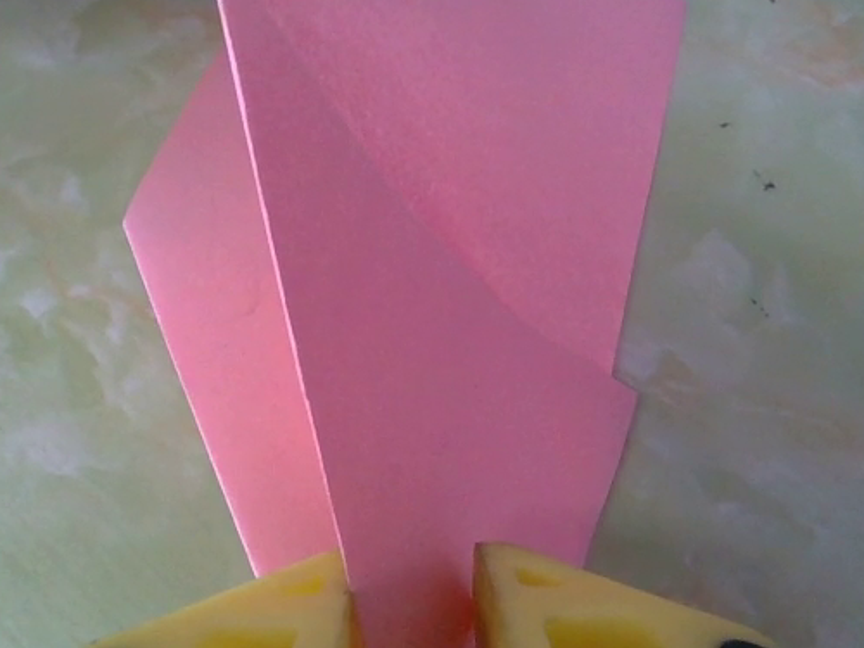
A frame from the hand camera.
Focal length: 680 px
Work out how the tool tip must move in its own frame to touch the paper at column 438, row 244. (in centimetres) Tell me briefly.
0.4 cm right, 3.1 cm up and 5.2 cm forward, gripper frame.
